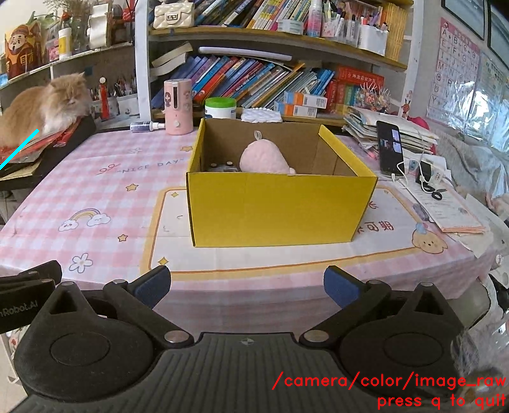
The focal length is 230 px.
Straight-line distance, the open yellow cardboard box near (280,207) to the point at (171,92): 50 cm.
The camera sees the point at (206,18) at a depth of 56 cm.
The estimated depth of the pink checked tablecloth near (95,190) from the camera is 42 cm.
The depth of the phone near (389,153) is 54 cm.
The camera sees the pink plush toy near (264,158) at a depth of 40 cm.
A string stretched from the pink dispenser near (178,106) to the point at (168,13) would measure 31 cm.
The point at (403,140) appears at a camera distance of 57 cm.
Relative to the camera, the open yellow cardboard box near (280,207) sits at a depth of 29 cm.
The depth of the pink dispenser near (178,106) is 61 cm.
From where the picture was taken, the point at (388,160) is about 53 cm away.
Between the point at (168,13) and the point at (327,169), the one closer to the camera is the point at (327,169).
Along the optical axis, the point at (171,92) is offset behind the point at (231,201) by 30 cm.
